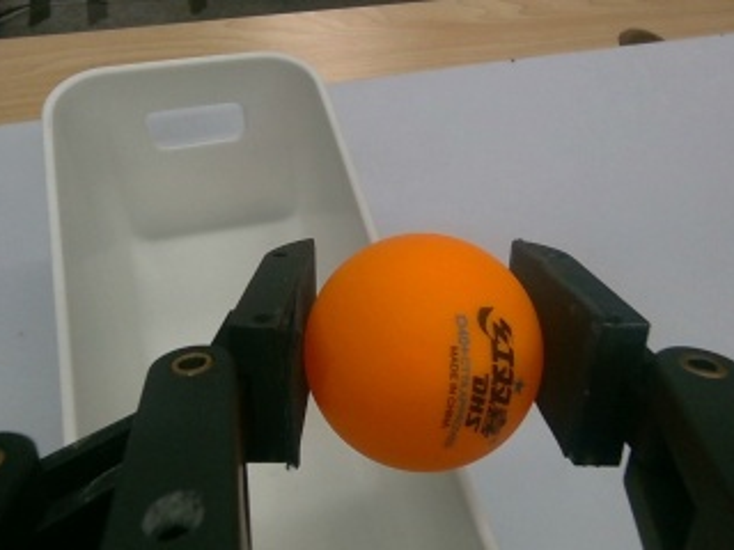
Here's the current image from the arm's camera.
The point at (299, 477) sits 21.6 centimetres from the camera.
The point at (560, 459) is at a depth of 23.3 centimetres.
In camera coordinates, the point at (205, 315) has a depth of 24.1 centimetres.
Between the point at (92, 365) and the point at (122, 184), the greater distance from the camera belongs to the point at (122, 184).
Looking at the point at (131, 101) and the point at (375, 30), the camera sits closer to the point at (131, 101).
